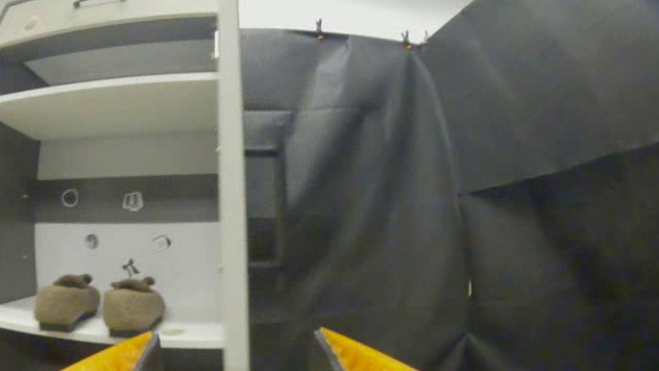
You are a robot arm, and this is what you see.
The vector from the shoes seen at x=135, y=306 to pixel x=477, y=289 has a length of 101.5 cm.
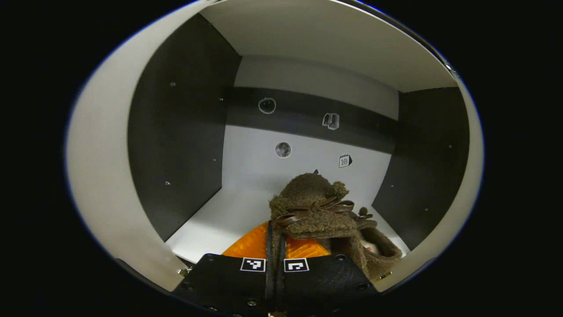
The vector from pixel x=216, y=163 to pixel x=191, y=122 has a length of 15.6 cm.
